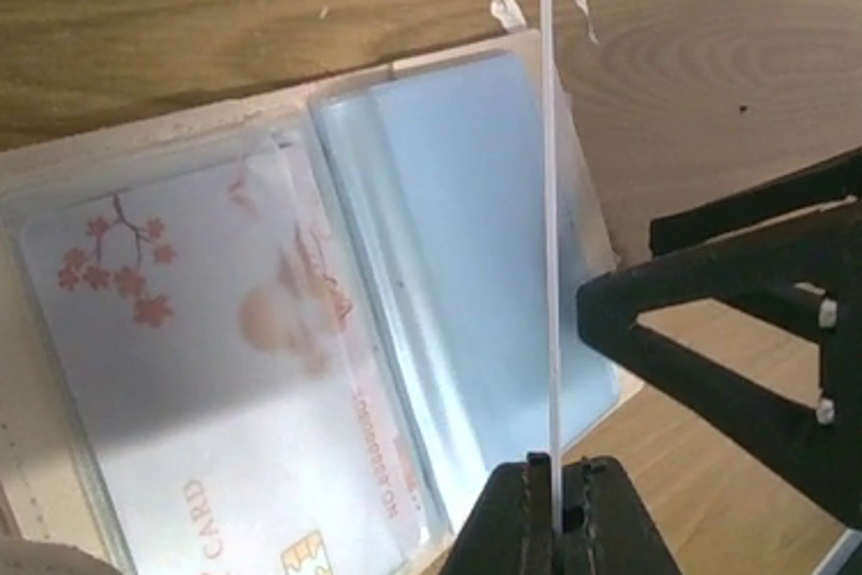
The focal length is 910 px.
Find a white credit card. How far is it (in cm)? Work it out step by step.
Position in the image: (198, 293)
Endpoints: (101, 473), (381, 374)
Size in pixels = √((381 − 101)² + (473 − 374)²) = 297 px
True size ≈ 5.4 cm
Distance from the camera = focal length × true size ÷ size in pixels = 910 × 5.4 ÷ 297 = 16.5 cm
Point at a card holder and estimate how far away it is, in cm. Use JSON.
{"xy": [240, 336], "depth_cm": 15.8}
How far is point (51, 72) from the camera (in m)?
0.146
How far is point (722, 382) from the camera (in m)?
0.203
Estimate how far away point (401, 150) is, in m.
0.195
